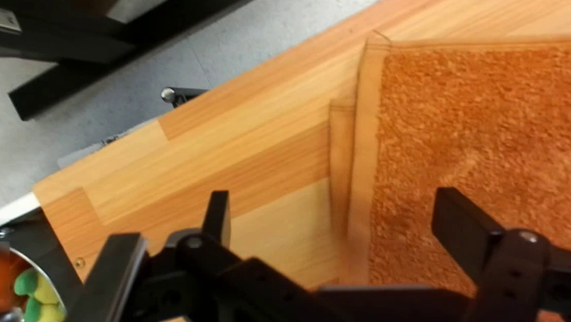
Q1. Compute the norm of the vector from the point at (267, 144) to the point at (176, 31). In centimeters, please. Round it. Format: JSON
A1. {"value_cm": 66}

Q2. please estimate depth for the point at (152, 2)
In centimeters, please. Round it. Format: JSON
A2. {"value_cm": 80}

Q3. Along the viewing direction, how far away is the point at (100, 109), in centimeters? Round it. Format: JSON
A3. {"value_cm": 86}

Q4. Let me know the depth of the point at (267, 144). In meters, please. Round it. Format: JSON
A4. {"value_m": 0.23}

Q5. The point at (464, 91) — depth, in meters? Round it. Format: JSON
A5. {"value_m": 0.20}

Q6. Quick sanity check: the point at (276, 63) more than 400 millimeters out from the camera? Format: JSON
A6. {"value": false}

